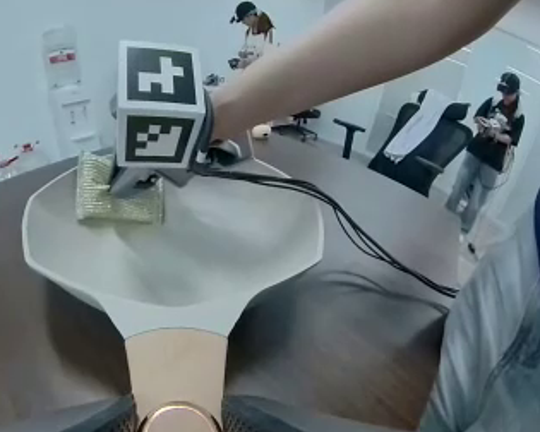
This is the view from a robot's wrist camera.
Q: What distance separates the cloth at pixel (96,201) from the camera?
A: 0.277 m
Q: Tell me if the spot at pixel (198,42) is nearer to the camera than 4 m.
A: Yes
